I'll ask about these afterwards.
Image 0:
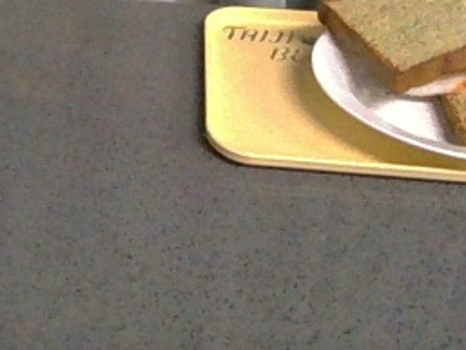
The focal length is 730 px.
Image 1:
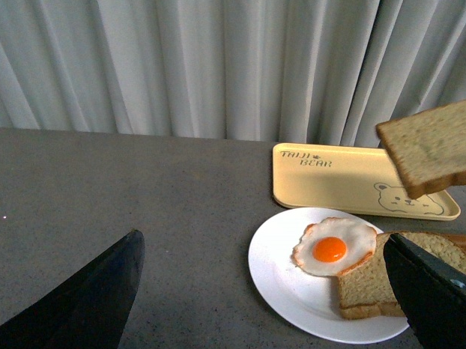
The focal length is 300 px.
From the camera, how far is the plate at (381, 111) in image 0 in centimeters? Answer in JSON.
{"value_cm": 56.2}

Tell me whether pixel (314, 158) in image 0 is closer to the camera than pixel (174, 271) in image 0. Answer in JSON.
{"value": false}

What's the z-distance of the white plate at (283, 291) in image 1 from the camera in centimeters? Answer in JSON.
{"value_cm": 34.8}

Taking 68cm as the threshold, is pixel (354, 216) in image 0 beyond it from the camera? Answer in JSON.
{"value": false}

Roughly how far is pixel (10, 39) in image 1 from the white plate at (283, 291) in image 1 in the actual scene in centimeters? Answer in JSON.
{"value_cm": 74.0}

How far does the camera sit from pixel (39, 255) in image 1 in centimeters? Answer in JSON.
{"value_cm": 40.7}

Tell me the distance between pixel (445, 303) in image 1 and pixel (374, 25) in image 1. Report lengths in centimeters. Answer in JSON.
{"value_cm": 60.7}

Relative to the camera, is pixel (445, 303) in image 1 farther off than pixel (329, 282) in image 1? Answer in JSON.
{"value": false}

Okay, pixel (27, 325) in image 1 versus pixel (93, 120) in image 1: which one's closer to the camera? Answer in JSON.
{"value": "pixel (27, 325) in image 1"}

